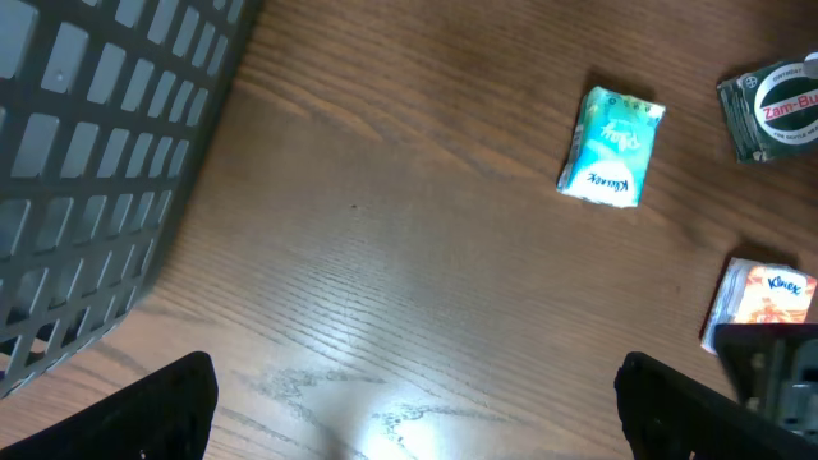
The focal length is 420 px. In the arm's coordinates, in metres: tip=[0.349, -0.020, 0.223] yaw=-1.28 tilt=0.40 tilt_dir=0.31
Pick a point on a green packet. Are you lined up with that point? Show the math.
Green packet: at (768, 96)
Where the gripper would land: (414, 256)
Error right in the picture ≈ 0.246 m
Error up in the picture ≈ 0.120 m
Picture right, in the arm's axes = (cos(yaw), sin(yaw)) = (cos(-1.28), sin(-1.28)) = (0.287, -0.958)
Picture up, in the arm's axes = (-sin(yaw), cos(yaw)) = (0.958, 0.287)
Move = error right × picture right + error up × picture up = 0.246 × (0.287, -0.958) + 0.120 × (0.958, 0.287) = (0.186, -0.201) m
Target = tip + move = (0.349, -0.020) + (0.186, -0.201) = (0.535, -0.221) m
Length of the move = √(0.186² + (-0.201)²) = 0.274 m
Lined up (within 0.02 m)? 0.274 ≥ 0.02, so no
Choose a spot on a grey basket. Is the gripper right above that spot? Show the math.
Grey basket: at (118, 65)
Where the gripper would land: (414, 256)
Error right in the picture ≈ -0.131 m
Error up in the picture ≈ 0.101 m
Picture right, in the arm's axes = (cos(yaw), sin(yaw)) = (cos(-1.28), sin(-1.28)) = (0.287, -0.958)
Picture up, in the arm's axes = (-sin(yaw), cos(yaw)) = (0.958, 0.287)
Move = error right × picture right + error up × picture up = -0.131 × (0.287, -0.958) + 0.101 × (0.958, 0.287) = (0.059, 0.154) m
Target = tip + move = (0.349, -0.020) + (0.059, 0.154) = (0.408, 0.134) m
Length of the move = √(0.059² + 0.154²) = 0.165 m
Lined up (within 0.02 m)? 0.165 ≥ 0.02, so no
